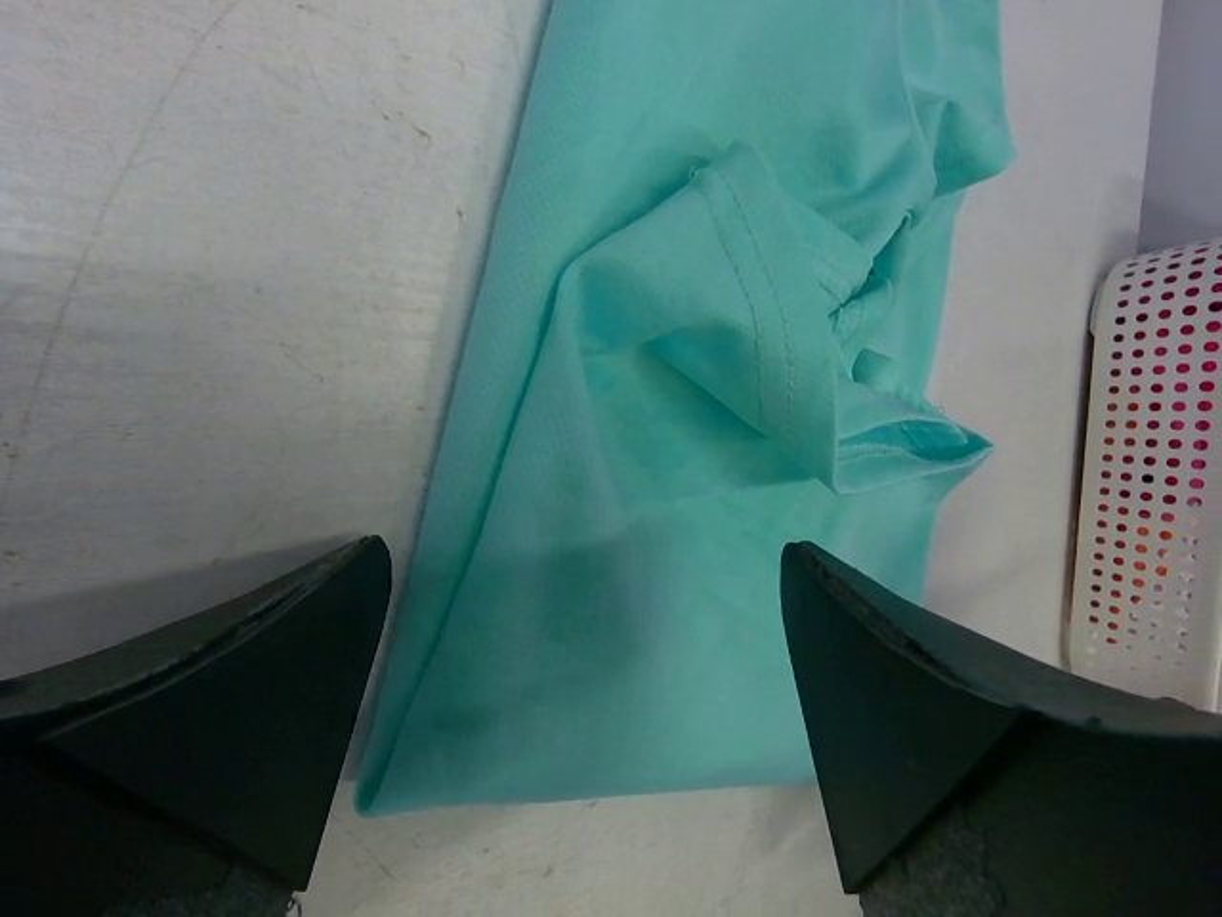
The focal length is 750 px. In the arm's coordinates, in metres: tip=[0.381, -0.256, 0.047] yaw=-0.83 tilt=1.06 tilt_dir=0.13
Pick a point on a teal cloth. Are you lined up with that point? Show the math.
Teal cloth: at (697, 358)
Going straight down, the gripper lands at: (515, 539)
Offset right in the picture ≈ 0.051 m
Offset up in the picture ≈ 0.040 m
Picture right, in the arm's axes = (cos(yaw), sin(yaw)) = (cos(-0.83), sin(-0.83)) = (0.675, -0.738)
Picture up, in the arm's axes = (-sin(yaw), cos(yaw)) = (0.738, 0.675)
Move = offset right × picture right + offset up × picture up = 0.051 × (0.675, -0.738) + 0.040 × (0.738, 0.675) = (0.064, -0.011) m
Target = tip + move = (0.381, -0.256) + (0.064, -0.011) = (0.445, -0.267) m
Distance to move = √(0.064² + (-0.011)²) = 0.065 m
Lined up (within 0.02 m)? 0.065 ≥ 0.02, so no
